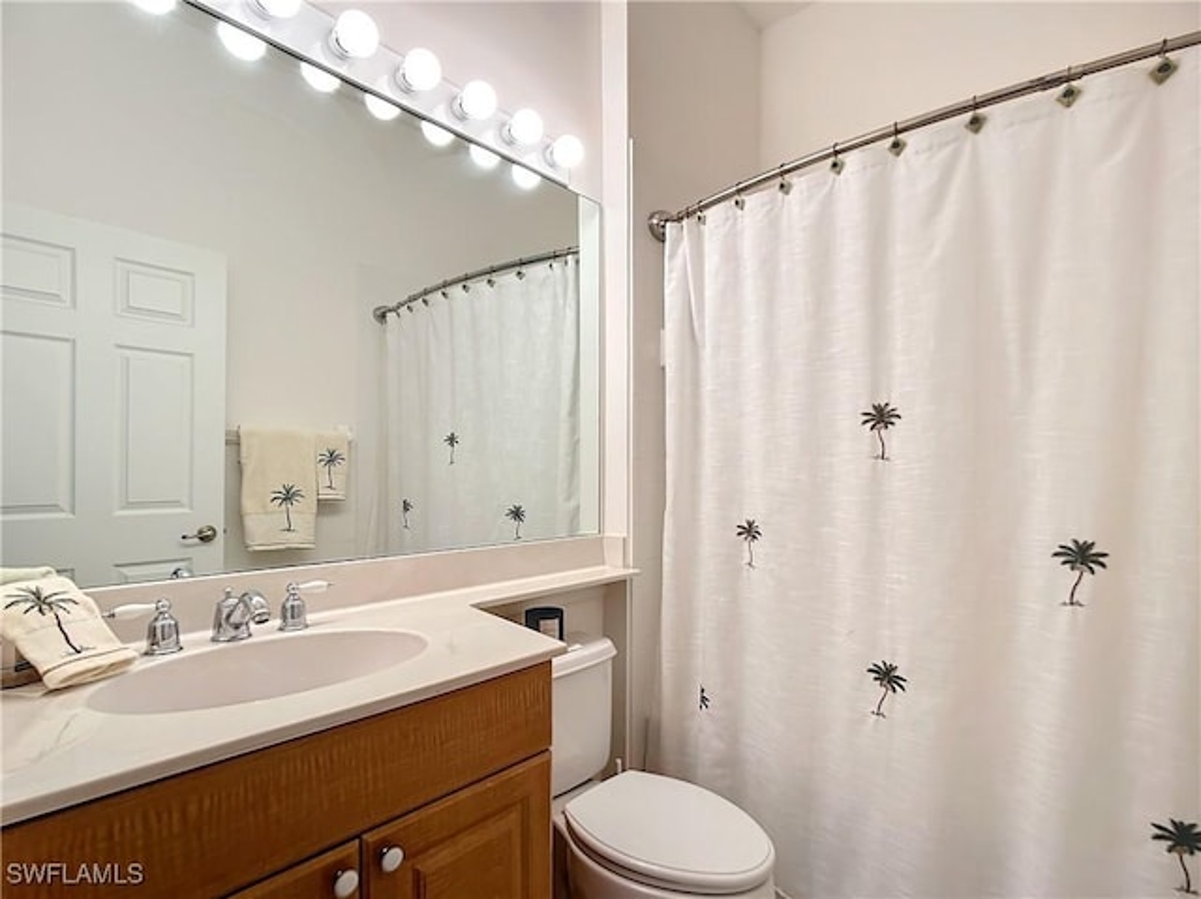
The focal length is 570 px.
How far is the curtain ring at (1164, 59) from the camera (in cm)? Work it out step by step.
Opposite edges: (1174, 40), (1156, 84)
Physical span ~ 8.1 cm
Span in the image = sqrt((1174 - 1156)**2 + (84 - 40)**2) = 48 px
Distance = focal length * physical span / span in the image = 570 * 8.1 / 48 = 96.2 cm
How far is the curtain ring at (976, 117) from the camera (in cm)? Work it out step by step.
Opposite edges: (980, 96), (973, 133)
Physical span ~ 7.7 cm
Span in the image = sqrt((980 - 973)**2 + (133 - 96)**2) = 38 px
Distance = focal length * physical span / span in the image = 570 * 7.7 / 38 = 115.5 cm
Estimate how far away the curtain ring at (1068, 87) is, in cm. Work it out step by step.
Opposite edges: (1079, 67), (1065, 107)
Physical span ~ 7.8 cm
Span in the image = sqrt((1079 - 1065)**2 + (107 - 67)**2) = 42 px
Distance = focal length * physical span / span in the image = 570 * 7.8 / 42 = 105.9 cm
